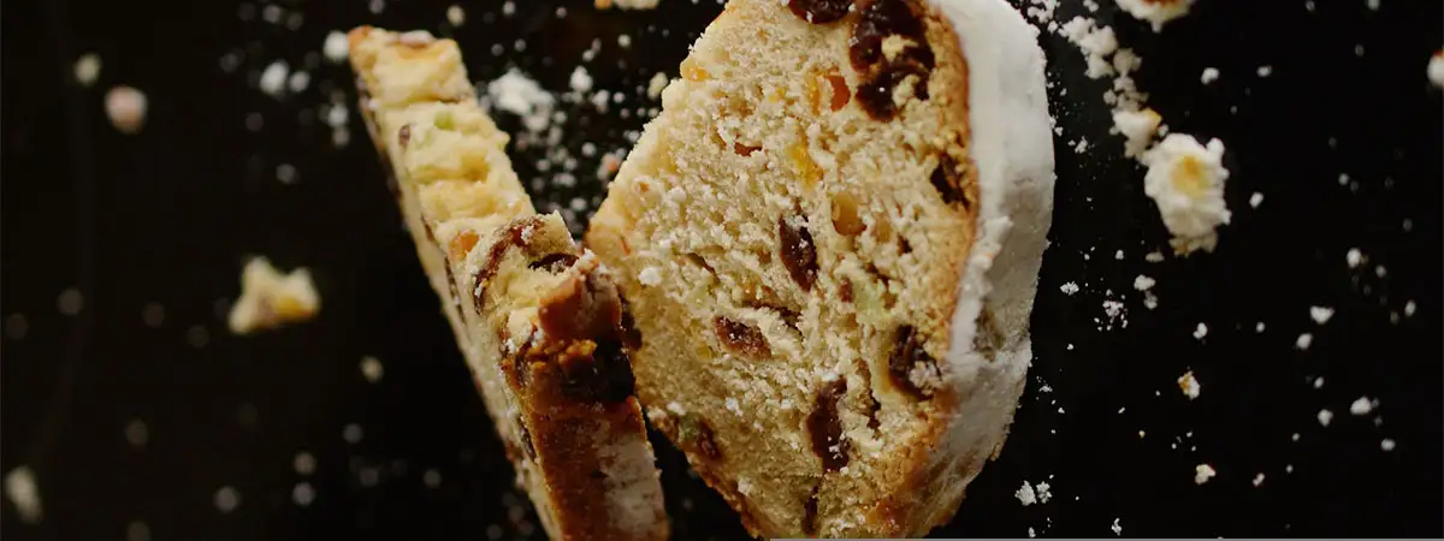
Order the spot at pixel <1142, 103> and the spot at pixel <129, 290> by distance to the camera: which is closest?
=> The spot at pixel <1142, 103>
Estimate the camera's range to the dried fruit piece at <829, 426>.
=> Roughly 26.0 cm
The scattered sugar crumb at <1189, 189> is how far from the camera?
=> Roughly 26.5 cm
Quick one: depth of the spot at pixel <835, 457>?
=> Roughly 26.1 cm
